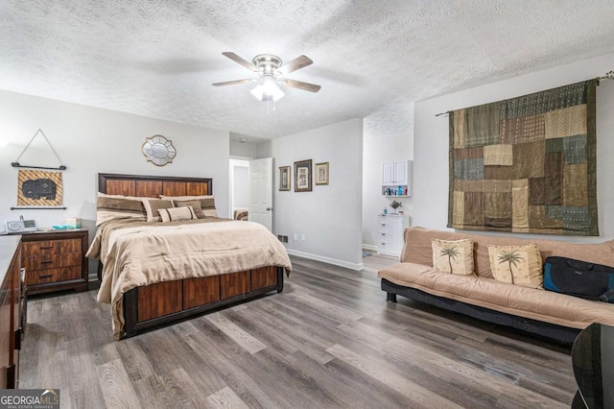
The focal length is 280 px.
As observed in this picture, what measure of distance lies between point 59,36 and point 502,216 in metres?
4.64

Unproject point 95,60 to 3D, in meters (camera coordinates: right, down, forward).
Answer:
(-2.09, -1.42, 2.79)

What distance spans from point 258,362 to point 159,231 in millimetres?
1582

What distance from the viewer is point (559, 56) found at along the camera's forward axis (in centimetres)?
272

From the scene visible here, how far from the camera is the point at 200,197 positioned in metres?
4.82

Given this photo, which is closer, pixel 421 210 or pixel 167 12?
pixel 167 12

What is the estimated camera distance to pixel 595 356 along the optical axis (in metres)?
0.96

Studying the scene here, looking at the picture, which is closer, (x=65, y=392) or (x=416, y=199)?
(x=65, y=392)

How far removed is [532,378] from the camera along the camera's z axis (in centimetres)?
190

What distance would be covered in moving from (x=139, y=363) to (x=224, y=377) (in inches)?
26.9

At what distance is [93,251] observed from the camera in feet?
12.0

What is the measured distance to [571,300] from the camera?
2.27 meters

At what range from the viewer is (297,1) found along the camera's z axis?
6.41 ft

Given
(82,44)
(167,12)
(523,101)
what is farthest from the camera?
(523,101)

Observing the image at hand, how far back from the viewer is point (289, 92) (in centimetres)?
364

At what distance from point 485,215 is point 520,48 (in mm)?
1726

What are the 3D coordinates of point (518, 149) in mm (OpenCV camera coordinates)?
(2319, -605, 3098)

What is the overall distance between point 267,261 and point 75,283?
2.55 metres

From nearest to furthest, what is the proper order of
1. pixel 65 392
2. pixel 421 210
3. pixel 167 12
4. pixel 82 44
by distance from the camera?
pixel 65 392
pixel 167 12
pixel 82 44
pixel 421 210

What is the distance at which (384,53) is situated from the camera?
2.65 meters

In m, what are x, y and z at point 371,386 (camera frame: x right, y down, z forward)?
(0.42, 1.18, 1.83)

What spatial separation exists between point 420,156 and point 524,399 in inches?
115
